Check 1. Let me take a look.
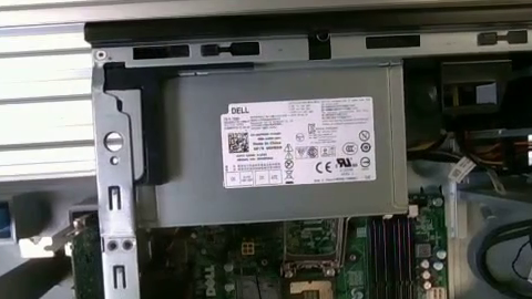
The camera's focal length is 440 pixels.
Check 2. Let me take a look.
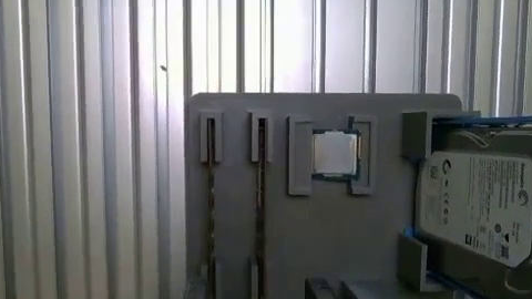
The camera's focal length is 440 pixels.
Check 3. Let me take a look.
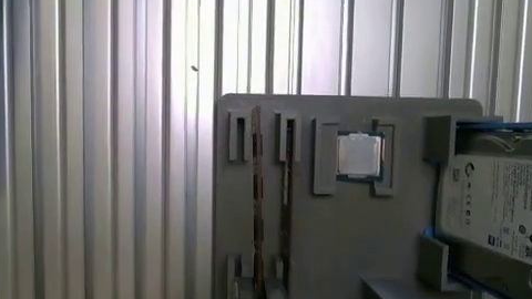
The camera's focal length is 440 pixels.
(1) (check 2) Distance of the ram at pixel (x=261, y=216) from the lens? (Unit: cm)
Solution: About 32.8cm from the camera.
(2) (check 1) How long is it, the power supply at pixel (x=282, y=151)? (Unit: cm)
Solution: Around 12.1cm, longest side.
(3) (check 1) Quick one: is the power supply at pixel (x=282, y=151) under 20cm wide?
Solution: Yes.
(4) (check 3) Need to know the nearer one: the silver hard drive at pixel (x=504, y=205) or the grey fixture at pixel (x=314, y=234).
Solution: The silver hard drive is nearer.
